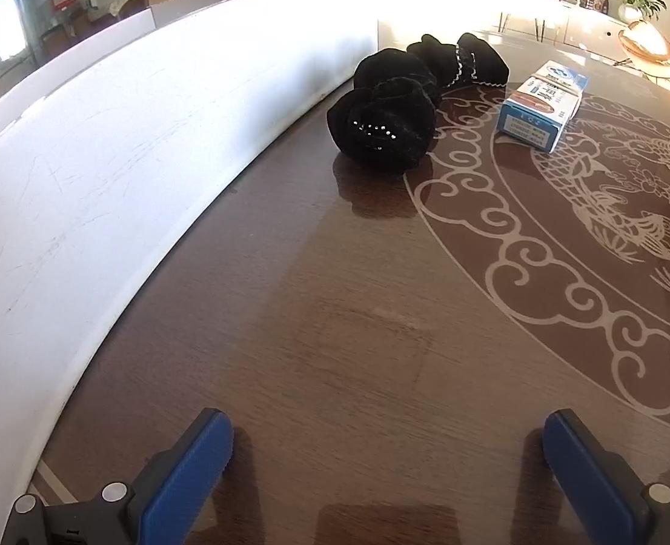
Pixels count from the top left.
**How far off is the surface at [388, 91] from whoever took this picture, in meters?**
0.181

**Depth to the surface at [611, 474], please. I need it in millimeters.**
59

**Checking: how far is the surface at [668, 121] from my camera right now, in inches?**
10.0

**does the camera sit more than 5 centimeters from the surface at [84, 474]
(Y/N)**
Y

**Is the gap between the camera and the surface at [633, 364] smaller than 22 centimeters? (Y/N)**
Y

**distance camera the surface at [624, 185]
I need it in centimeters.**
18.0

